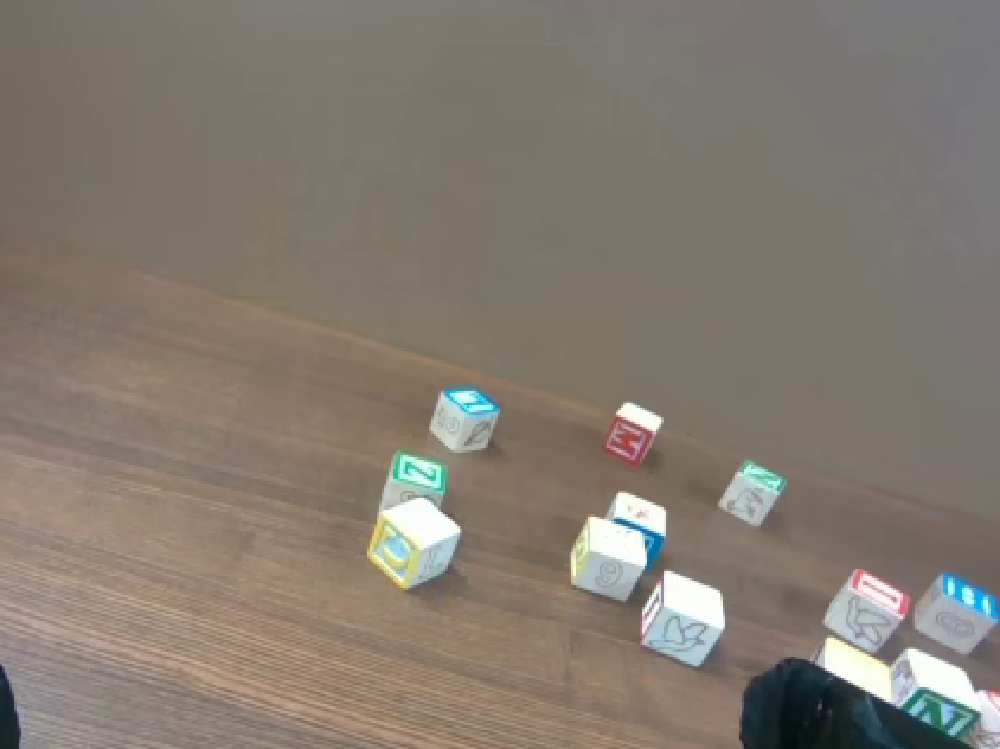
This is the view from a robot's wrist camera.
the airplane cube seen at (686, 605) width, estimated: 3.6 cm.
camera-to-airplane cube seen at (686, 605) distance: 37.6 cm.
